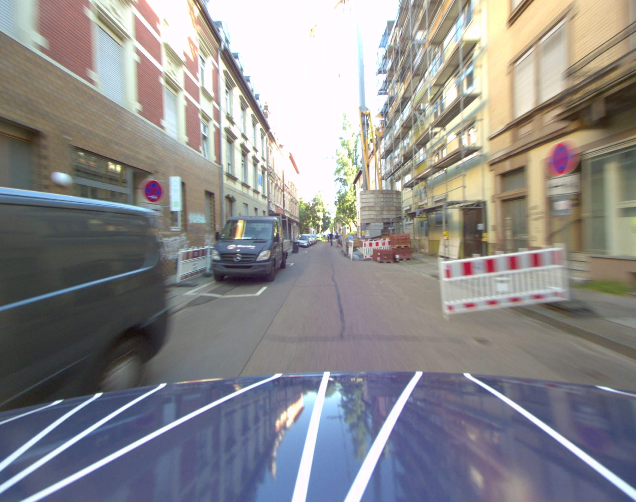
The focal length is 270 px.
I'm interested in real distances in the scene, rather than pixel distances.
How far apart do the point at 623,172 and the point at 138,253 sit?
9509 mm

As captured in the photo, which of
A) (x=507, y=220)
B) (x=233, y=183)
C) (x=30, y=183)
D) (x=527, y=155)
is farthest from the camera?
(x=233, y=183)

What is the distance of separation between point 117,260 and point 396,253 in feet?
42.3

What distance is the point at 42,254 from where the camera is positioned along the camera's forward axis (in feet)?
6.27

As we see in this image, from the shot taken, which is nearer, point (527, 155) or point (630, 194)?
point (630, 194)

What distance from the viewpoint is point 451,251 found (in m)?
13.1

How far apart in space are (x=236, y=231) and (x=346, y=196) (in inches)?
2059

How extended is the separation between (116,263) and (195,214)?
10414 millimetres

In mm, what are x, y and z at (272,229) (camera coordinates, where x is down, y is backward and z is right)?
(-961, -11676, -1900)

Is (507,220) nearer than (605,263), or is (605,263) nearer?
(605,263)

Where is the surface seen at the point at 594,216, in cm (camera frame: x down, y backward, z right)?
(-87, -666, 706)

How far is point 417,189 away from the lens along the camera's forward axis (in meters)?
18.2

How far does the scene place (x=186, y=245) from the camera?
11383 mm

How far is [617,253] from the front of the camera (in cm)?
582

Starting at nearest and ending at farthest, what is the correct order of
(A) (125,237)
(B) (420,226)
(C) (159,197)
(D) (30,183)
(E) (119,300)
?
(E) (119,300) → (A) (125,237) → (D) (30,183) → (C) (159,197) → (B) (420,226)

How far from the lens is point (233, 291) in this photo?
847 centimetres

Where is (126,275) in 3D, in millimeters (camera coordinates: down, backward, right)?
(223, -2620, -1771)

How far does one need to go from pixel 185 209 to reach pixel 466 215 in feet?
40.0

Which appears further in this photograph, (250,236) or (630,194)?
(250,236)

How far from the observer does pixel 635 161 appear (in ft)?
18.8

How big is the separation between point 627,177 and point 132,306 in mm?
9729

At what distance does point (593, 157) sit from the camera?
586 centimetres

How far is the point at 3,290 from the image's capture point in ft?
5.41
